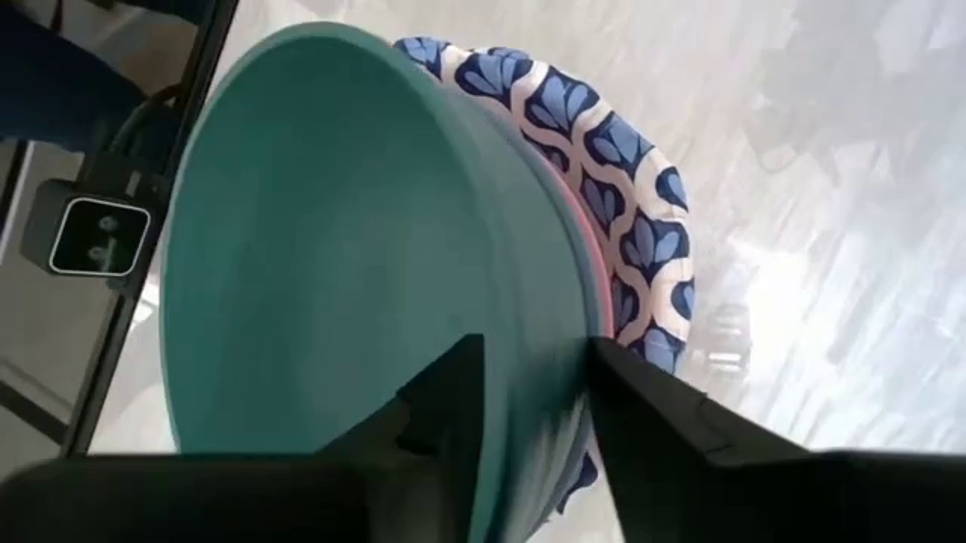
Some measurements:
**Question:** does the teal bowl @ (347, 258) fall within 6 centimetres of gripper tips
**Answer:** no

